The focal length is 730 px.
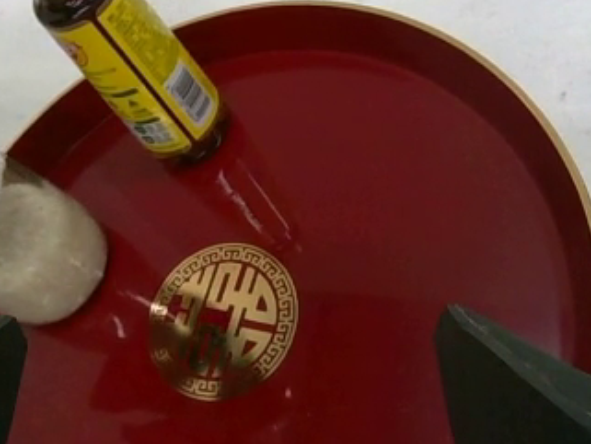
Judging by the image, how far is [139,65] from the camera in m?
0.29

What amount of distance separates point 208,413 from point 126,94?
0.14 m

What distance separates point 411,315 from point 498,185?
0.06m

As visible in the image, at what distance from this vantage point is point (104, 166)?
37.0 cm

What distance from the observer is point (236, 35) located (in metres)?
0.36

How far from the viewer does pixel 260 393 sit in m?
0.29

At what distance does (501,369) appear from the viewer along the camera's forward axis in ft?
0.37

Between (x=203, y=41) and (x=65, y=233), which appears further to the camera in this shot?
(x=203, y=41)

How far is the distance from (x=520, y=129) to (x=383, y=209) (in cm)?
6.2

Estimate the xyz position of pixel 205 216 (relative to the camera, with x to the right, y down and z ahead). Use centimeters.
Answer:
(-4.2, -0.3, 33.6)

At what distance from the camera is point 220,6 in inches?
15.63

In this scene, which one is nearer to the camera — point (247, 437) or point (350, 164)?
point (247, 437)

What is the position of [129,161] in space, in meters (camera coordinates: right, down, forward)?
(-0.085, -0.031, 0.366)

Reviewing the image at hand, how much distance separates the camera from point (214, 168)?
1.137 feet

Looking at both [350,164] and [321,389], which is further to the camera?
[350,164]

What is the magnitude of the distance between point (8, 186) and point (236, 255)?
0.10 m

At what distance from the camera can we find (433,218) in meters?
0.30

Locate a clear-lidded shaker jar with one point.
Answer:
(28,245)
